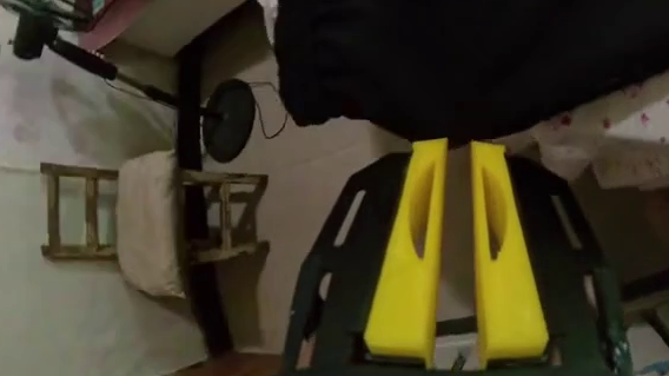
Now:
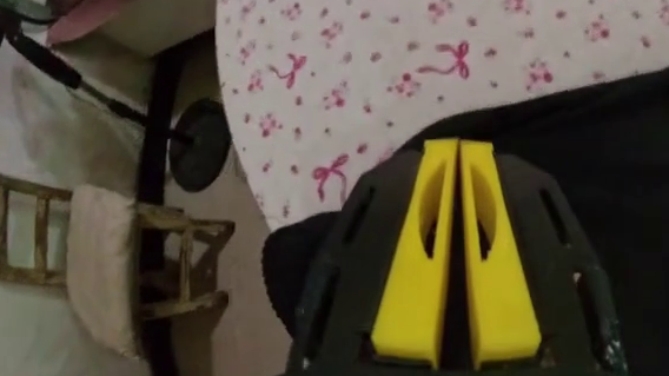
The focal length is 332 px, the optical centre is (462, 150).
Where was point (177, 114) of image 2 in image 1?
[205, 97]
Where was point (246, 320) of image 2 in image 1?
[285, 261]
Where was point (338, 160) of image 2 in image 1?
out of view
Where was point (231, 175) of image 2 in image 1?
[259, 135]
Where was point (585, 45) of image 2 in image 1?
out of view
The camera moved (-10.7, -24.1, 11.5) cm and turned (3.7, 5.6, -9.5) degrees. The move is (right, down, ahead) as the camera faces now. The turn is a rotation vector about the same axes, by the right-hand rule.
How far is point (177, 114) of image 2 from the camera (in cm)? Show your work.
Match in image 1: (205, 97)
Lens distortion: too large to triangulate
Depth: about 122.0 cm
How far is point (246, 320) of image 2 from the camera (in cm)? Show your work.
Match in image 1: (285, 261)
Lens distortion: too large to triangulate
Depth: about 99.5 cm
